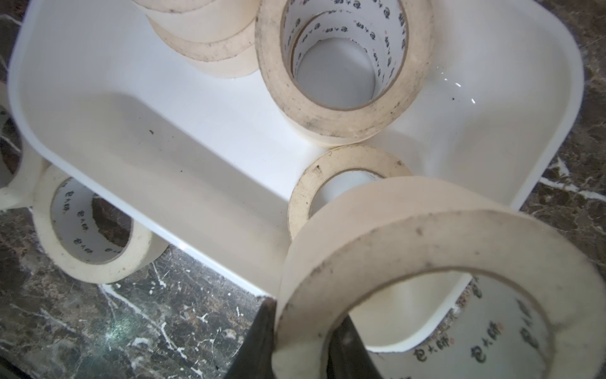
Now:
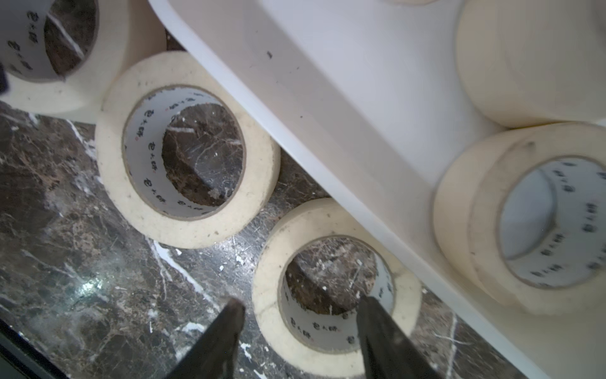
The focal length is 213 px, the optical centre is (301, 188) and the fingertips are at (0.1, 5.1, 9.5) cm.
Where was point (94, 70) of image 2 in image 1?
[25, 176]
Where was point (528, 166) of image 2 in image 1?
[320, 183]
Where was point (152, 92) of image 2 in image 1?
[64, 181]
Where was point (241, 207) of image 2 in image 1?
[136, 248]
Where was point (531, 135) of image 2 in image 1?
[316, 161]
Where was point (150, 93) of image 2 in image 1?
[62, 183]
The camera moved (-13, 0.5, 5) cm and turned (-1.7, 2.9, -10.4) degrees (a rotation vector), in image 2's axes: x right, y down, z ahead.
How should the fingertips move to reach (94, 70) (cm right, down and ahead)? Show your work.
Match in image 1: (25, 176)
Lens distortion: small
Without the rotation = (25, 176) rotated by (1.7, -2.9, 10.4) degrees = (0, 114)
Parallax in x = 0 − 94 = -94 px
Pixels from centre = 0 − 301 = -301 px
Depth = (focal length × move right − pixels from centre × move ahead) / parallax = (213 × (-13) − (-301) × 5) / (-94) = (-2769 − (-1505)) / (-94) = -1264 / (-94) = 13.4 cm
Right of the camera ≈ -13.1 cm
Down from the camera ≈ -6.9 cm
From the fingertips = (right, down, depth) − fingertips = (-13.1, -6.9, 13.4) − (0.1, 5.1, 9.5) = (-13.2, -12.0, 3.9) cm
Between the fingers? no
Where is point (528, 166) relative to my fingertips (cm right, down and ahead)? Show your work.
Match in image 1: (320, 183)
Lens distortion: small
Without the rotation = (320, 183) rotated by (1.7, -2.9, 10.4) degrees = (310, 179)
Parallax in x = 310 − 528 = -218 px
Pixels from centre = 310 − 301 = 9 px
Depth = (focal length × move right − pixels from centre × move ahead) / parallax = (213 × (-13) − 9 × 5) / (-218) = (-2769 − 45) / (-218) = -2814 / (-218) = 12.9 cm
Right of the camera = (x − centre x) × depth / focal length = (528 − 301) × 12.9 / 213 = 13.7 cm
Down from the camera = (y − centre y) × depth / focal length = (166 − 188) × 12.9 / 213 = -1.3 cm
From the fingertips = (right, down, depth) − fingertips = (13.7, -1.3, 12.9) − (0.1, 5.1, 9.5) = (13.6, -6.4, 3.4) cm
Between the fingers? no
